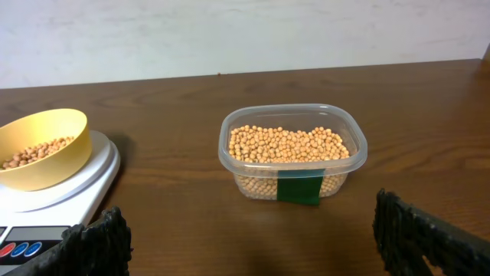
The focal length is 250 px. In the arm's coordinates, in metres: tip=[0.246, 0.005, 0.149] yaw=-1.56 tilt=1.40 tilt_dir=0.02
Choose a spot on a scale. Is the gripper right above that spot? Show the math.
Scale: pixel (40, 213)
Going straight down, the gripper lands: below the picture
Offset right in the picture ≈ -0.233 m
Offset up in the picture ≈ 0.119 m
Picture right, in the arm's axes = (cos(yaw), sin(yaw)) = (cos(-1.56), sin(-1.56)) = (0.011, -1.000)
Picture up, in the arm's axes = (-sin(yaw), cos(yaw)) = (1.000, 0.011)
Move = offset right × picture right + offset up × picture up = -0.233 × (0.011, -1.000) + 0.119 × (1.000, 0.011) = (0.116, 0.234) m
Goal = tip + move = (0.246, 0.005) + (0.116, 0.234) = (0.362, 0.239) m
Length of the move = √(0.116² + 0.234²) = 0.261 m
Lined up (within 0.02 m)? 0.261 ≥ 0.02, so no
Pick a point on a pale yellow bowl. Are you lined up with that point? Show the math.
Pale yellow bowl: pixel (47, 126)
Going straight down, the gripper lands: below the picture
Offset right in the picture ≈ -0.273 m
Offset up in the picture ≈ 0.225 m
Picture right, in the arm's axes = (cos(yaw), sin(yaw)) = (cos(-1.56), sin(-1.56)) = (0.011, -1.000)
Picture up, in the arm's axes = (-sin(yaw), cos(yaw)) = (1.000, 0.011)
Move = offset right × picture right + offset up × picture up = -0.273 × (0.011, -1.000) + 0.225 × (1.000, 0.011) = (0.222, 0.275) m
Goal = tip + move = (0.246, 0.005) + (0.222, 0.275) = (0.468, 0.280) m
Length of the move = √(0.222² + 0.275²) = 0.353 m
Lined up (within 0.02 m)? 0.353 ≥ 0.02, so no
